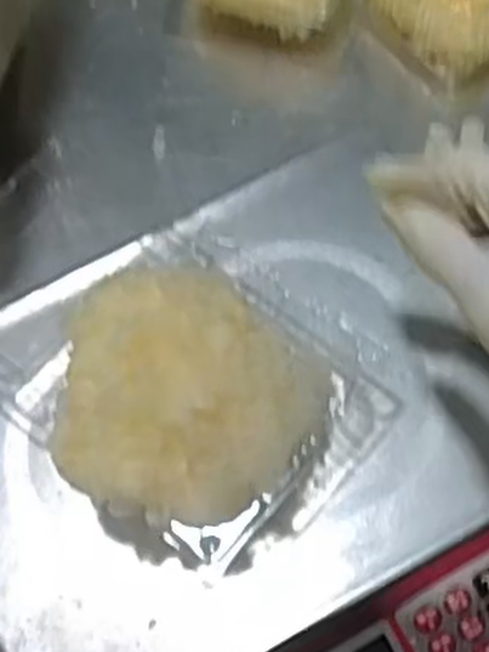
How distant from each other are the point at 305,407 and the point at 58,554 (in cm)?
13.6

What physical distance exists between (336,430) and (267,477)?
2.39 inches

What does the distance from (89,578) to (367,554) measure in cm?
13.1

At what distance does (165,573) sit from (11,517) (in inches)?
3.18

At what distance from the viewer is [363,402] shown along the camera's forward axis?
1.521 feet

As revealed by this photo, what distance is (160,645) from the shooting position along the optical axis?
0.420 m

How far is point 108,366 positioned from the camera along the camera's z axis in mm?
399

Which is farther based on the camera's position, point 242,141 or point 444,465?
point 242,141

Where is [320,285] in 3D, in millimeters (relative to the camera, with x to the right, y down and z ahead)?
(39, -19, 488)

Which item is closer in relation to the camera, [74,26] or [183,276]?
[183,276]

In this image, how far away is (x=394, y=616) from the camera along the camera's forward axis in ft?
1.463

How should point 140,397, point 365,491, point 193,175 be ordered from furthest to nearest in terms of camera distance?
point 193,175 > point 365,491 > point 140,397

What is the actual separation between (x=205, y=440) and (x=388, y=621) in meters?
0.137

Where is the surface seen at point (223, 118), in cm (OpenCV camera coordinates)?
(-1.3, -13.8, 67.6)

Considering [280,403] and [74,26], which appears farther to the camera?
[74,26]

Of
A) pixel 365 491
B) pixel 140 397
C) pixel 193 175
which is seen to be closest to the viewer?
pixel 140 397

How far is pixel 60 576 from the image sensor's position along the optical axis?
1.434 feet

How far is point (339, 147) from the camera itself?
52.6 centimetres

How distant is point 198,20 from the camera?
702 mm

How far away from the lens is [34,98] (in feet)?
2.224

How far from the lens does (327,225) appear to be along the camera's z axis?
502mm

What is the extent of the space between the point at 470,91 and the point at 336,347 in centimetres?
27.4

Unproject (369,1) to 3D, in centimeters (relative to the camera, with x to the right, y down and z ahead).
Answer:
(8.6, -21.4, 67.4)
